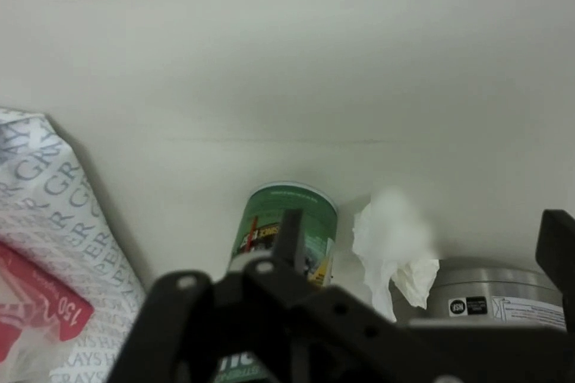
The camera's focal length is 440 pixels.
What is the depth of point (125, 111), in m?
0.252
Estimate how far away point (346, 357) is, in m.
0.081
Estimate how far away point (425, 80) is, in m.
0.218
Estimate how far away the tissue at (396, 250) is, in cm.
28.7
